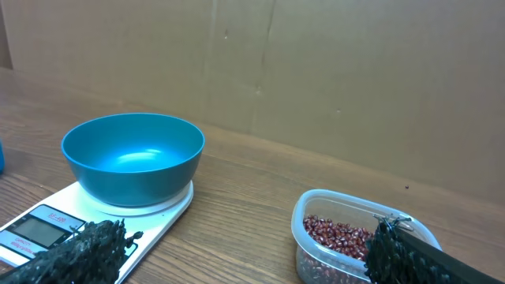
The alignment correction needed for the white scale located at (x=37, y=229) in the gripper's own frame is 23cm to the left and 13cm down.
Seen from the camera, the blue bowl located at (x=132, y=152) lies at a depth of 40cm.
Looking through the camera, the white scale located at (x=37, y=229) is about 28cm away.
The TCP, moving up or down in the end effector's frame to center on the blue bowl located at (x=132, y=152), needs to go 11cm down.
